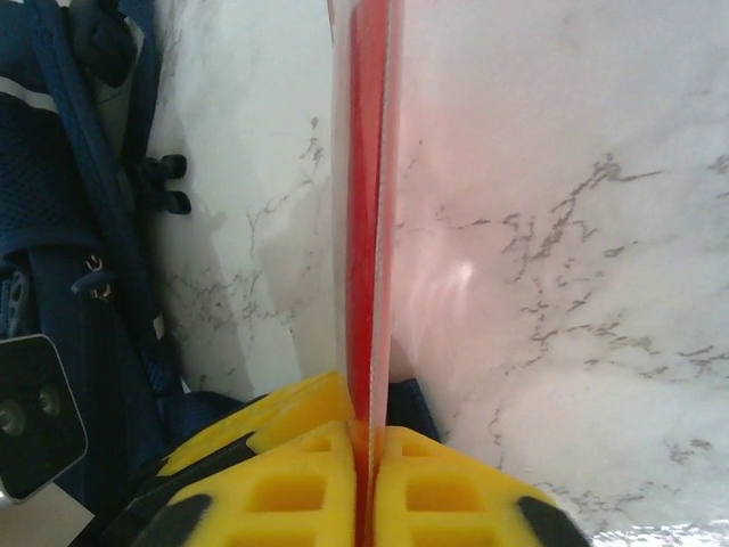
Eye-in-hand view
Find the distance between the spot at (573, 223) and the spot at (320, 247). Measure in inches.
3.4
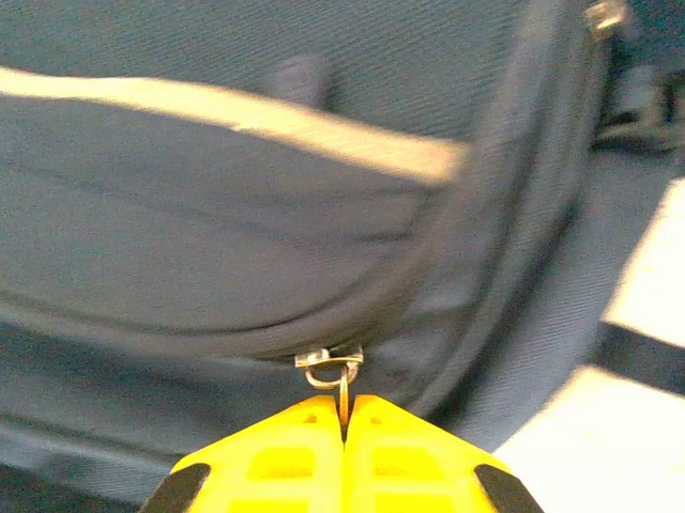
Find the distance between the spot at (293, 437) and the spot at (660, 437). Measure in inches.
7.2
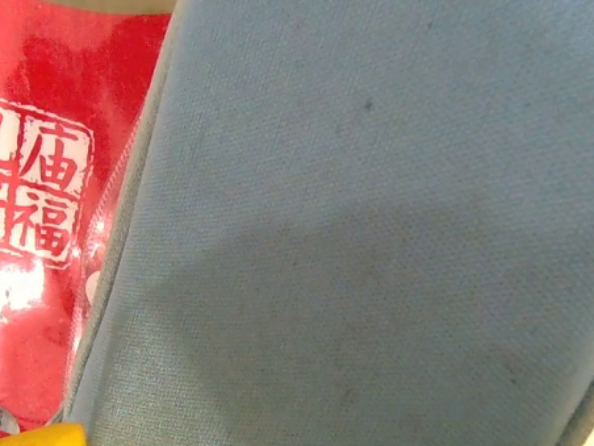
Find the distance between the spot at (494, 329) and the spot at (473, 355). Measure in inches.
0.2
